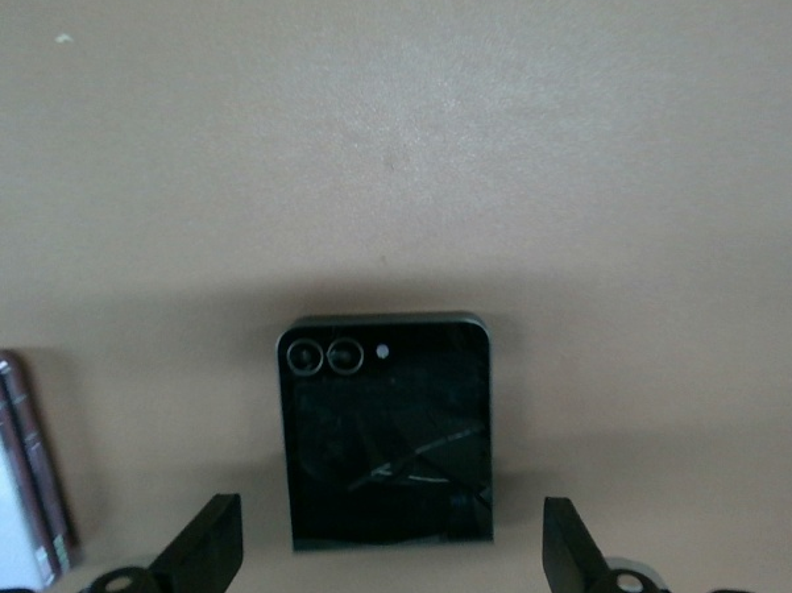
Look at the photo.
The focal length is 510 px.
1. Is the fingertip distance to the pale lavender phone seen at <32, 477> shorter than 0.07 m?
no
